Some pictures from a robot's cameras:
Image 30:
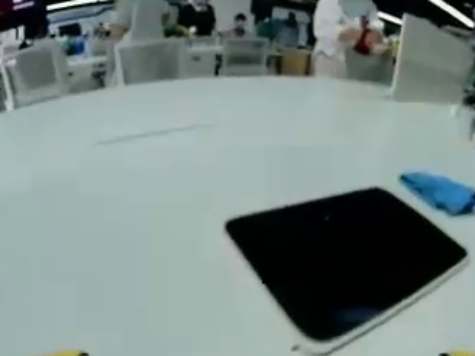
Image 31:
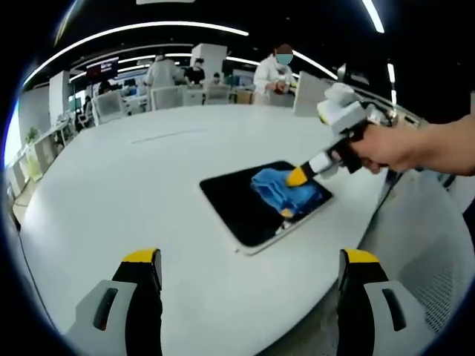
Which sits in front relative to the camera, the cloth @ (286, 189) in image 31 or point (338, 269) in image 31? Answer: Point (338, 269) in image 31.
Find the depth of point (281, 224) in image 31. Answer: 22.2 centimetres.
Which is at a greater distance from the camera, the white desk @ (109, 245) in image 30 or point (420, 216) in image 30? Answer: Point (420, 216) in image 30.
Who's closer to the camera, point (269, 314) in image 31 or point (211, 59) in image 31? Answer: Point (269, 314) in image 31.
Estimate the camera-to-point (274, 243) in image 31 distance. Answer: 19.8 centimetres.
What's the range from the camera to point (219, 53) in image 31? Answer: 447.0 centimetres.
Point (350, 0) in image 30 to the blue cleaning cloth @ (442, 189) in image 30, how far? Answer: 148.0 centimetres.
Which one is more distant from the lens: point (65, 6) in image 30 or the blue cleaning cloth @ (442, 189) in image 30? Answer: Point (65, 6) in image 30.
